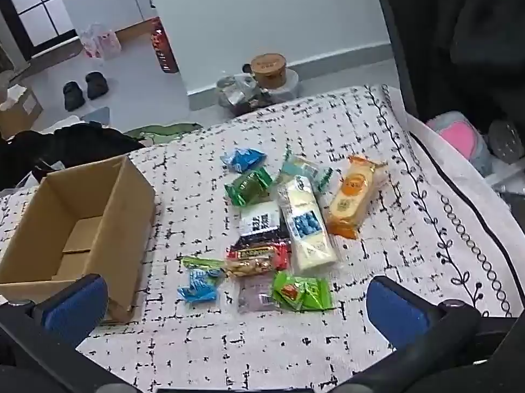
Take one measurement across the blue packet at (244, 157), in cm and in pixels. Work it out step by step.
Physical size: about 5.1 cm
Edges: (227, 167), (258, 151)
Size in the image = sqrt((258 - 227)^2 + (167 - 151)^2) = 35 px
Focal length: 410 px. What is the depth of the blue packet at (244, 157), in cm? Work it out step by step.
Distance = focal length * physical size / size in the image = 410 * 5.1 / 35 = 59.7 cm
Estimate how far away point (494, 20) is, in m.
0.372
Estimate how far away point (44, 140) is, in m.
1.722
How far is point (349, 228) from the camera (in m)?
0.440
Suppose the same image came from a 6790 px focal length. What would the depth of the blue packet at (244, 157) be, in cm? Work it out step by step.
Distance = focal length * physical size / size in the image = 6790 * 5.1 / 35 = 989.4 cm
